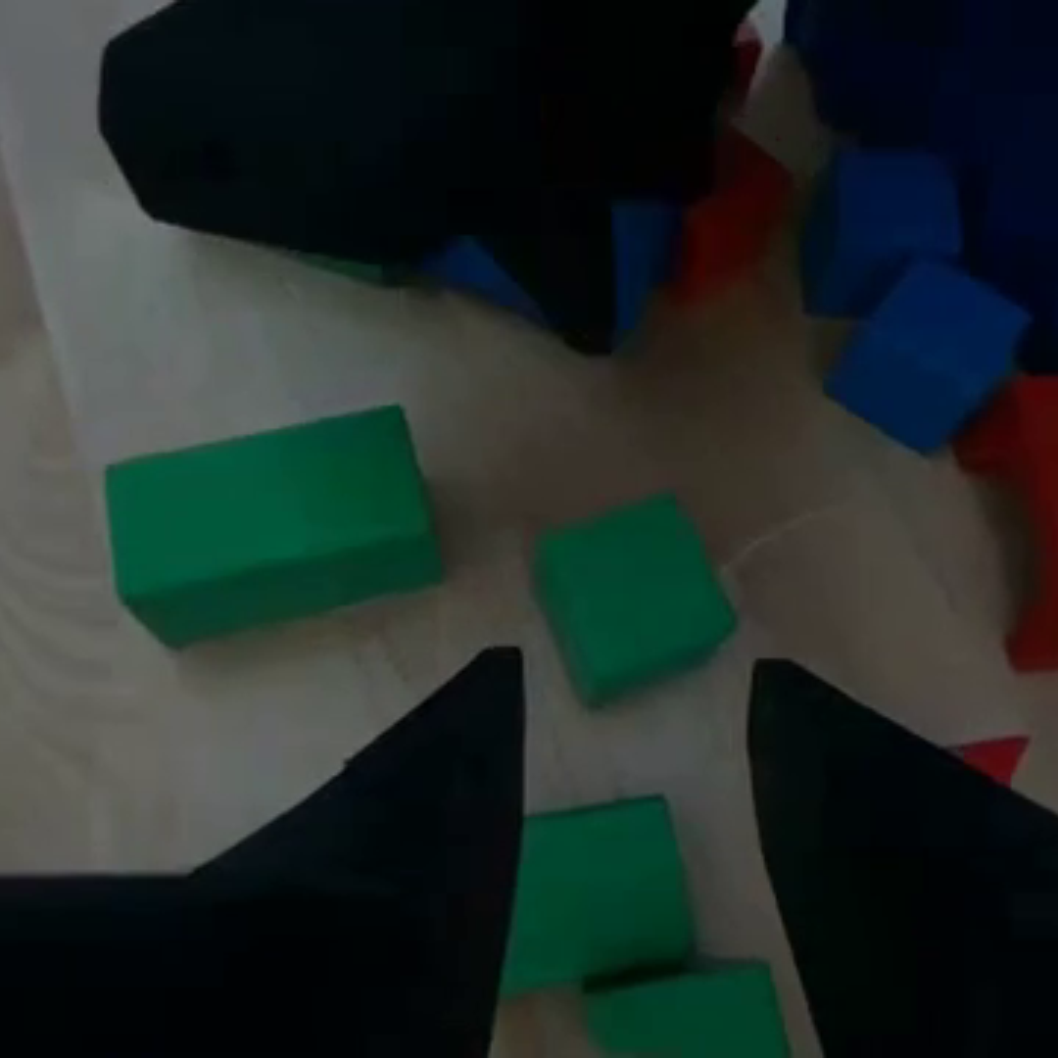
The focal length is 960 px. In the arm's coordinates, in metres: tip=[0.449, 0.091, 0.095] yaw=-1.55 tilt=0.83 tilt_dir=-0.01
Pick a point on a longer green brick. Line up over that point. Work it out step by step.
Longer green brick: at (274, 521)
Where the gripper would land: (586, 822)
Error right in the picture ≈ -0.061 m
Error up in the picture ≈ 0.053 m
Picture right, in the arm's axes = (cos(yaw), sin(yaw)) = (cos(-1.55), sin(-1.55)) = (0.021, -1.000)
Picture up, in the arm's axes = (-sin(yaw), cos(yaw)) = (1.000, 0.021)
Move = error right · picture right + error up · picture up = -0.061 · (0.021, -1.000) + 0.053 · (1.000, 0.021) = (0.052, 0.062) m
New position = tip + move = (0.449, 0.091) + (0.052, 0.062) = (0.501, 0.153) m
Distance to move = √(0.052² + 0.062²) = 0.081 m
Lined up already (within 0.02 m)? 0.081 ≥ 0.02, so no
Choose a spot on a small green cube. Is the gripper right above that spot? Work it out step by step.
Small green cube: at (627, 598)
Where the gripper would land: (586, 822)
Error right in the picture ≈ 0.008 m
Error up in the picture ≈ 0.042 m
Picture right, in the arm's axes = (cos(yaw), sin(yaw)) = (cos(-1.55), sin(-1.55)) = (0.021, -1.000)
Picture up, in the arm's axes = (-sin(yaw), cos(yaw)) = (1.000, 0.021)
Move = error right · picture right + error up · picture up = 0.008 · (0.021, -1.000) + 0.042 · (1.000, 0.021) = (0.042, -0.007) m
New position = tip + move = (0.449, 0.091) + (0.042, -0.007) = (0.491, 0.084) m
Distance to move = √(0.042² + (-0.007)²) = 0.043 m
Lined up (within 0.02 m)? 0.043 ≥ 0.02, so no
